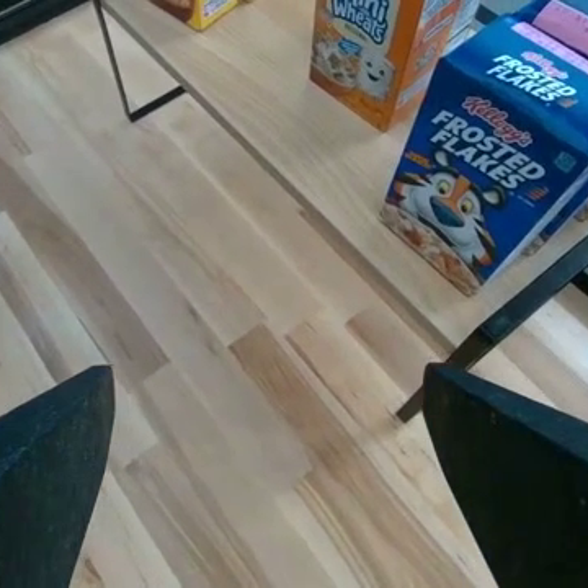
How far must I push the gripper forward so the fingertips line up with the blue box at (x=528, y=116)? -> 11.8 cm
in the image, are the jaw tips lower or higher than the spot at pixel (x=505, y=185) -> lower
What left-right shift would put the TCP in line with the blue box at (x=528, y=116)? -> right by 10.6 cm
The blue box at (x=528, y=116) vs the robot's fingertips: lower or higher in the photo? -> higher
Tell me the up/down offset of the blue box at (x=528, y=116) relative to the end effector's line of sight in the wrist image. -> up by 4.8 cm
